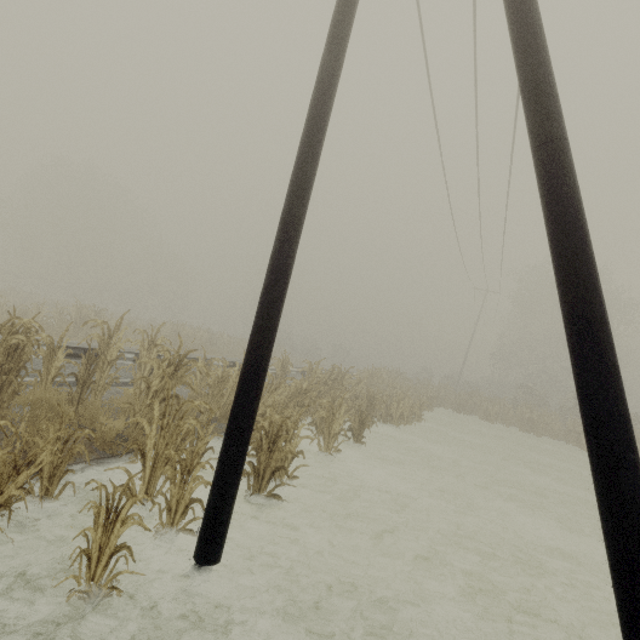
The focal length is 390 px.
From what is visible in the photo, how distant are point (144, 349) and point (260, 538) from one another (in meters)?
5.16

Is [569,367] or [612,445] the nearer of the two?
[612,445]

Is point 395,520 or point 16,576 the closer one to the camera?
point 16,576

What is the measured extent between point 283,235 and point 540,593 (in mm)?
6588

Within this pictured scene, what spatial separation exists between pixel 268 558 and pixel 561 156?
5464 mm

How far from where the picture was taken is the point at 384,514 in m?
7.76

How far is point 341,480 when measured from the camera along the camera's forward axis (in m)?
9.23

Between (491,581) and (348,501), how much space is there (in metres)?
2.90

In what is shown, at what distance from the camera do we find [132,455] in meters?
6.41

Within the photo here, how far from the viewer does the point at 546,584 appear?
6.30 metres

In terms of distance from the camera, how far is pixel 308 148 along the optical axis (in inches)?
164

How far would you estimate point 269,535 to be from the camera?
5720 mm

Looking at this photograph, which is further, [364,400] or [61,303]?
[61,303]

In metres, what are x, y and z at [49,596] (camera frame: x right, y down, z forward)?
(-2.50, 2.55, 3.54)

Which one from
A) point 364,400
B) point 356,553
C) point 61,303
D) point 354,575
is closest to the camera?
point 354,575

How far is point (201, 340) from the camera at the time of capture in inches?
1077

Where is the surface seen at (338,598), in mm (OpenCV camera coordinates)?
(218, 3321, 4613)

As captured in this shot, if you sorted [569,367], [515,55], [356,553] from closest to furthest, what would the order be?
[515,55]
[356,553]
[569,367]

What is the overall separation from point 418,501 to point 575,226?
26.1 feet
